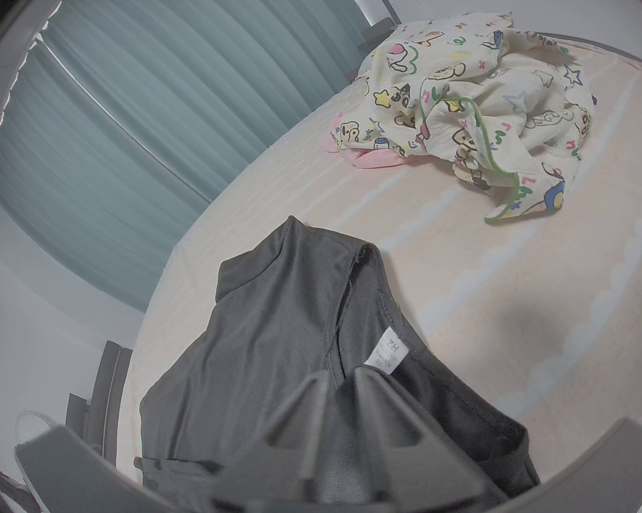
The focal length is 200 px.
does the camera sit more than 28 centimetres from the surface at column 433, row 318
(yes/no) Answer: No
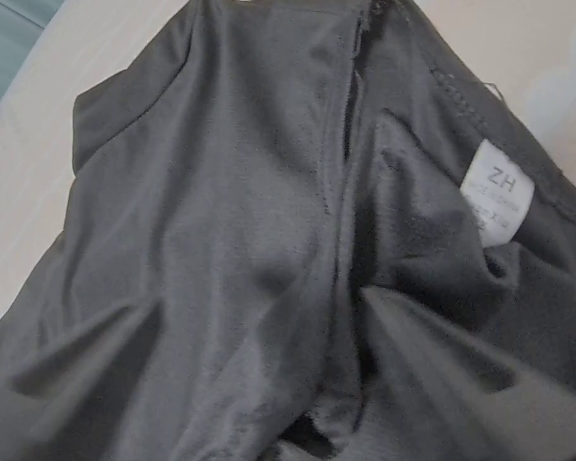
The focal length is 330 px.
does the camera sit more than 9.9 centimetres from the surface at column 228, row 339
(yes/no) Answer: Yes
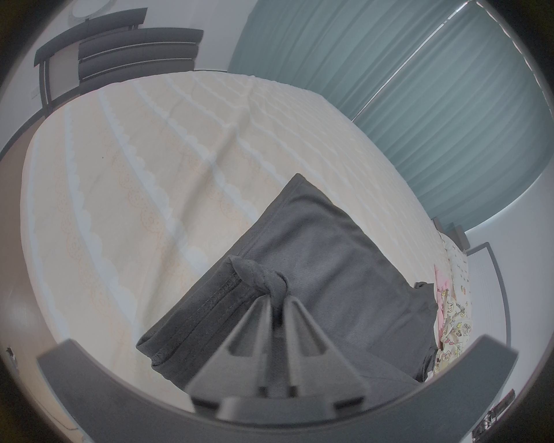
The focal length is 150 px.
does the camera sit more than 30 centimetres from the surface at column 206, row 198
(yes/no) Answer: No
